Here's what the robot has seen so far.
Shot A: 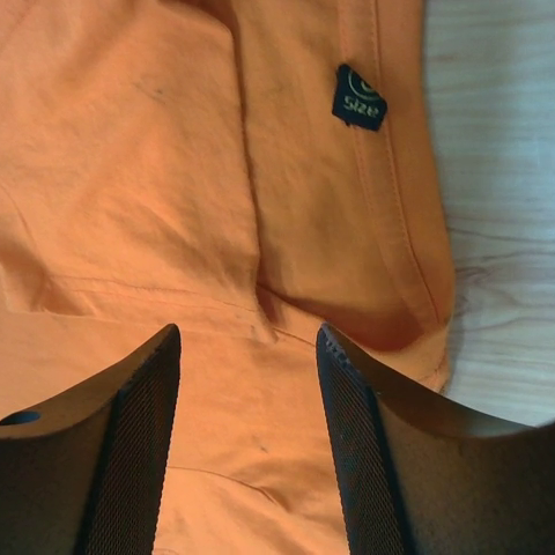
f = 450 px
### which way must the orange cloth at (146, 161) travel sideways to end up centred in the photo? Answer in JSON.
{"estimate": "right"}

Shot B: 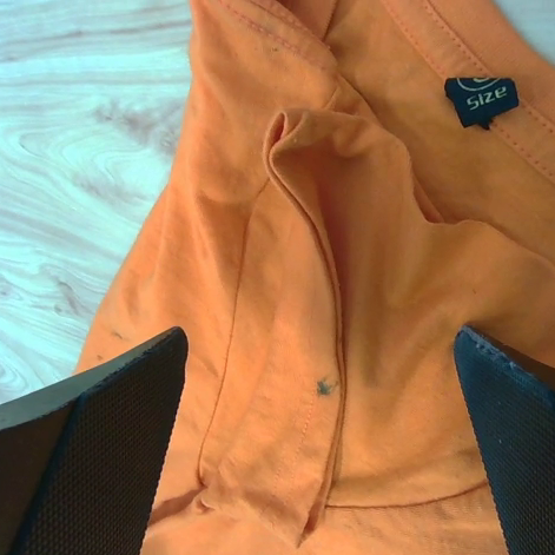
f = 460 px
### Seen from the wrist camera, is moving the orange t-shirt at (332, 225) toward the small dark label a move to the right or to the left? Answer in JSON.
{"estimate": "right"}

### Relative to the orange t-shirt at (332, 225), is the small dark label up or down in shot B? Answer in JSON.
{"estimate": "up"}

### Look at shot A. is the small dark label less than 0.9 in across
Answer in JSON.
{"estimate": true}

